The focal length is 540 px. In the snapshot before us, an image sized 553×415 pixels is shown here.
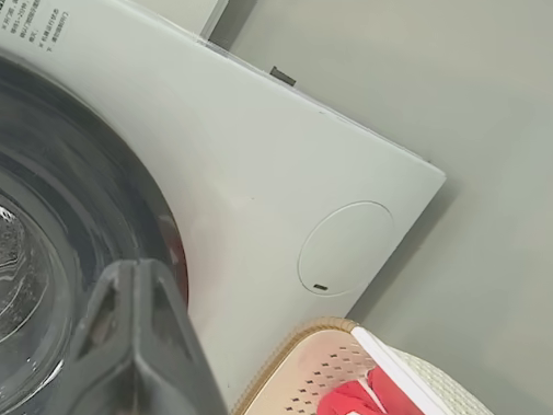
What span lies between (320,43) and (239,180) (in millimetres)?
527

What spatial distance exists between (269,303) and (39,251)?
24.0 centimetres

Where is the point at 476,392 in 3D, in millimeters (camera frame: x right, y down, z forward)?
(182, 172, 532)

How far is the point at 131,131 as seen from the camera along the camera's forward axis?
431 mm

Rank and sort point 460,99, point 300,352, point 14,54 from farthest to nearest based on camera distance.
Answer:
point 460,99 > point 300,352 > point 14,54

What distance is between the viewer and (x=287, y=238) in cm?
54.3

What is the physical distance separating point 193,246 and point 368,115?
1.283 ft

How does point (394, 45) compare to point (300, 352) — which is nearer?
point (300, 352)

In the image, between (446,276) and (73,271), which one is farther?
(446,276)

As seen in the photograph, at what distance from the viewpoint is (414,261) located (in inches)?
25.46

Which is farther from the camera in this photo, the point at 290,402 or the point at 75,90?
the point at 290,402

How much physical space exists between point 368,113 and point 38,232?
504 millimetres

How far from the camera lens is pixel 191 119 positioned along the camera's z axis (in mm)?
453

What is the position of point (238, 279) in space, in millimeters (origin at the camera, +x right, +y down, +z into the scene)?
(-38, 71, 535)

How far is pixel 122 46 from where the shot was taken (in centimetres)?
40.8

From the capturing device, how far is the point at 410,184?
1.939 feet

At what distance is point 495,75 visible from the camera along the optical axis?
66.1 cm

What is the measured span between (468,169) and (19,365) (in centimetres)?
51.6

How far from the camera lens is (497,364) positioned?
20.96 inches

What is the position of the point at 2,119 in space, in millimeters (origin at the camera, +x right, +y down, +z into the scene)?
(-197, -66, 369)

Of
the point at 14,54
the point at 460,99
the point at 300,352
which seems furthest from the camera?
the point at 460,99

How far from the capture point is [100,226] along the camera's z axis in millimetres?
431

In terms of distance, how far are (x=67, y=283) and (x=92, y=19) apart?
224 millimetres
